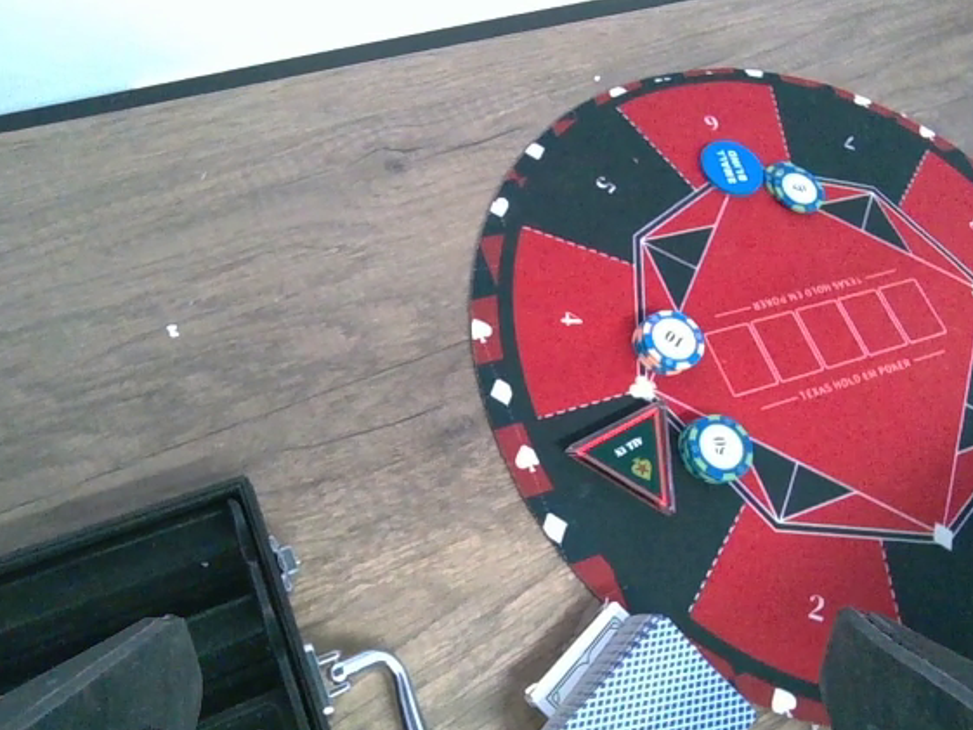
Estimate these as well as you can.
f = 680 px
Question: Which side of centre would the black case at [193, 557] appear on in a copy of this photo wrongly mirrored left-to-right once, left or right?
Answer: right

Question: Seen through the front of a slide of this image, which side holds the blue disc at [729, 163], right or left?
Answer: right

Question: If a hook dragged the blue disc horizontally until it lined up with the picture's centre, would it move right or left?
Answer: left

